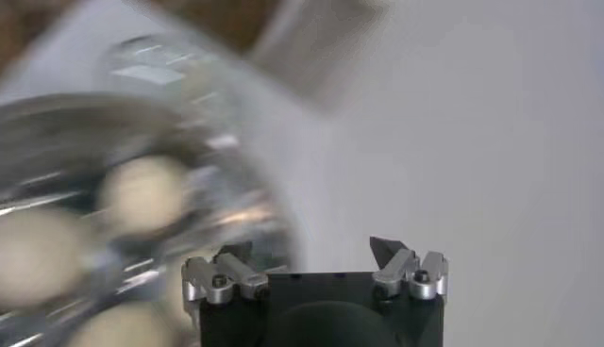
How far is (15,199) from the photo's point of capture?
0.273 metres

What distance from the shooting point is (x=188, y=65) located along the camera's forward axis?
2.107 ft

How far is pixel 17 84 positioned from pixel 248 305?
1.750 ft

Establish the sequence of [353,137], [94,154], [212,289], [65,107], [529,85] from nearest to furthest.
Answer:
[212,289]
[65,107]
[94,154]
[529,85]
[353,137]

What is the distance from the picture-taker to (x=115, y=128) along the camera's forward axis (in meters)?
0.322

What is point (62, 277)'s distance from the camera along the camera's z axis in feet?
0.858

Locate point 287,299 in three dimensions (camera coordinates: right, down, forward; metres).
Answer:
(-0.008, 0.056, 0.145)

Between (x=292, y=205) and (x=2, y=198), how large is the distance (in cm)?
44.2

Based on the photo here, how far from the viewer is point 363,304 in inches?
5.47

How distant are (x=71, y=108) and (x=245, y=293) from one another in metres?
0.246

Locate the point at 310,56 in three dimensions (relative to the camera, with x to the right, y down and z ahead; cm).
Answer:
(1.9, -32.7, 82.5)

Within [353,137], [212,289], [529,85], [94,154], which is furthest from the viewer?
[353,137]

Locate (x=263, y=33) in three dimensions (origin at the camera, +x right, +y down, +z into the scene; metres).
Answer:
(-0.104, -0.377, 0.803)

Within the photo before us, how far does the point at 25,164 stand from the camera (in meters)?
0.278

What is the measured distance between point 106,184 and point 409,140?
2.043 ft

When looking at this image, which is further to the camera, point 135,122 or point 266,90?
point 266,90

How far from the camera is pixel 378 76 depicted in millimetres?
762

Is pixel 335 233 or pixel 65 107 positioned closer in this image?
pixel 65 107

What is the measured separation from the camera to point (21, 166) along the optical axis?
0.907 ft

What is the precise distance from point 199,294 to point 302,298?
5.3cm

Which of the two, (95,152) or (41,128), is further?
(95,152)

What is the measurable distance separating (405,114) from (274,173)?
1.143 ft

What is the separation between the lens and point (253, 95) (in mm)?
716
